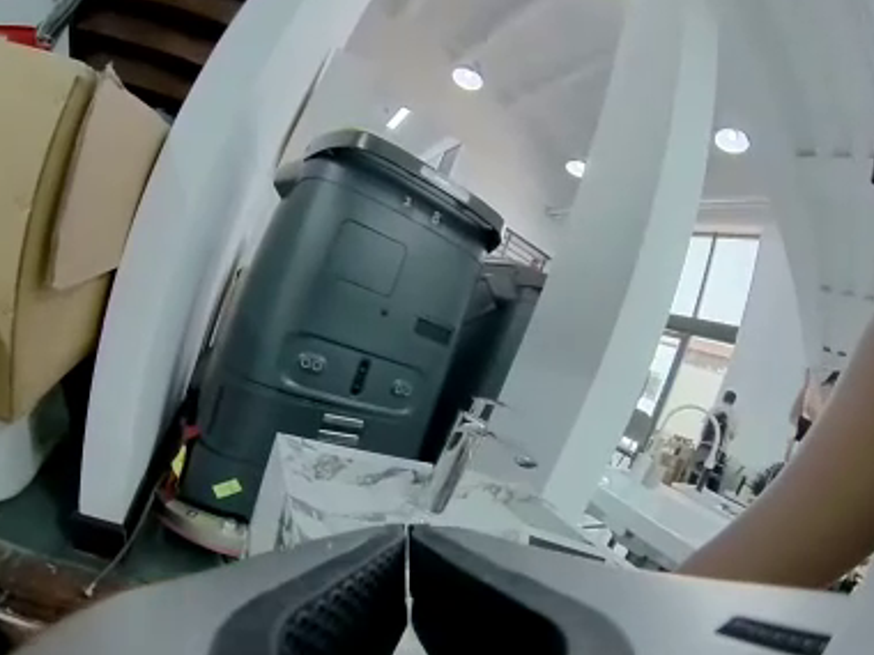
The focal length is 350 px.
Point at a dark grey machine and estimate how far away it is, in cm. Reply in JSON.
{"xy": [362, 327], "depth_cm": 75.0}
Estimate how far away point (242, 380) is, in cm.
69.7
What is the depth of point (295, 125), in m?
1.50
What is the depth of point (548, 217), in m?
5.44
